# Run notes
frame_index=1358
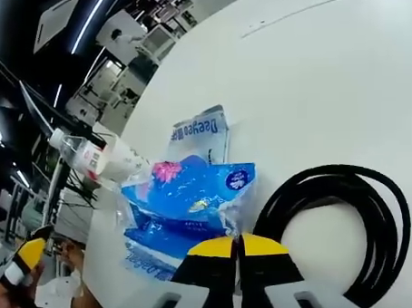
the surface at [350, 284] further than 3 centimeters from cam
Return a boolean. True
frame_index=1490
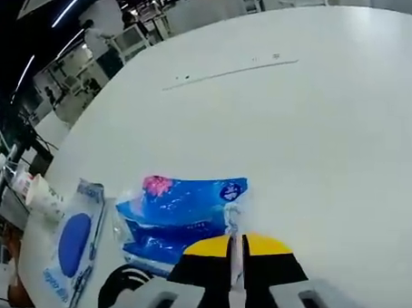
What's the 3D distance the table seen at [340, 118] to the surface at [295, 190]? 12.2 centimeters.
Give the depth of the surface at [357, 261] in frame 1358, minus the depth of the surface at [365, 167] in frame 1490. -7.3 centimeters.
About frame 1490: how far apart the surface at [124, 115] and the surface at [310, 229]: 45.8 centimeters.
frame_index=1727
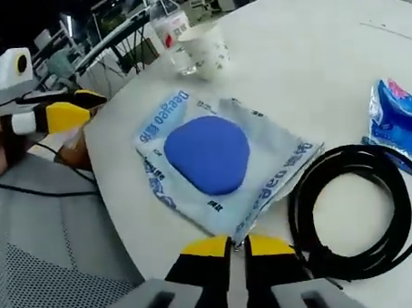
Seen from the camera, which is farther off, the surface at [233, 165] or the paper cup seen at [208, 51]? The paper cup seen at [208, 51].
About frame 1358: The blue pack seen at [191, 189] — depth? 15.2 centimeters.
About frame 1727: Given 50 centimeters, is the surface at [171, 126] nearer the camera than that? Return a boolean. True
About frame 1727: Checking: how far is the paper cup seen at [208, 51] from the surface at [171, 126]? 11.5 centimeters.
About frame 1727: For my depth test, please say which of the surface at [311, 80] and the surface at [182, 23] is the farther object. The surface at [182, 23].
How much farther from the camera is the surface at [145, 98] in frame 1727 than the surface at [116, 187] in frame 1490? 6.5 centimeters.
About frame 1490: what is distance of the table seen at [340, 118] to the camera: 20.2 centimeters.
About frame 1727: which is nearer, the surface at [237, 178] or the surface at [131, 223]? The surface at [237, 178].
